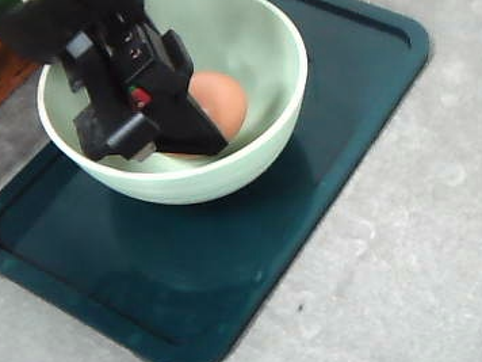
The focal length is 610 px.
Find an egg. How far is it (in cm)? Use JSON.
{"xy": [217, 103], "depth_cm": 32.9}
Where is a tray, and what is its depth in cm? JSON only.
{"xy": [202, 250], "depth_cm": 32.4}
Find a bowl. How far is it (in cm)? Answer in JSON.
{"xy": [259, 52], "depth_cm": 34.1}
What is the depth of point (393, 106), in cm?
36.4
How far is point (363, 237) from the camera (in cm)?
32.9
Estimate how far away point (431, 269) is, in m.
0.318
